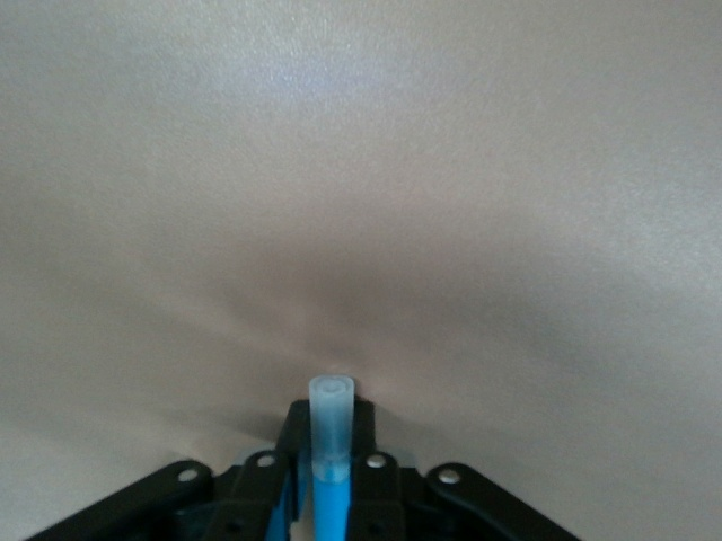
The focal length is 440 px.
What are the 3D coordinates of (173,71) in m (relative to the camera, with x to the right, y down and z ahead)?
(-0.058, -0.061, 0.132)

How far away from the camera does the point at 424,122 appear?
13.4 cm

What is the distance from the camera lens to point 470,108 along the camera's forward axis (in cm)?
13.3

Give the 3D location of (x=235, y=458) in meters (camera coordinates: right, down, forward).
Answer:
(-0.049, 0.070, 0.164)

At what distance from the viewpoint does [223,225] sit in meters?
0.14

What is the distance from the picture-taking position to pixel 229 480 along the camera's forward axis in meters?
0.12

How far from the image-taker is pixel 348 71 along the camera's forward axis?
0.430 ft

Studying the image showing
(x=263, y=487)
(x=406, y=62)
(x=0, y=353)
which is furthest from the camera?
(x=0, y=353)

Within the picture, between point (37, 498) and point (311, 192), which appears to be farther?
point (37, 498)

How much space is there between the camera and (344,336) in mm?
152

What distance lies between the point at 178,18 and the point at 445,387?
0.15 metres

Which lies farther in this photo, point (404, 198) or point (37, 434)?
point (37, 434)

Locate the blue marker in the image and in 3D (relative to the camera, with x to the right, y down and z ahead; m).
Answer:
(333,495), at (-0.010, 0.074, 0.143)

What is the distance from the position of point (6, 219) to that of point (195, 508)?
0.377 feet

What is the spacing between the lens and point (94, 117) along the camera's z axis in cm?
13.5

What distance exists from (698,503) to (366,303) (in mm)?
150

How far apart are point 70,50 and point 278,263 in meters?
0.09

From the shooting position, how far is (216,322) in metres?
0.15
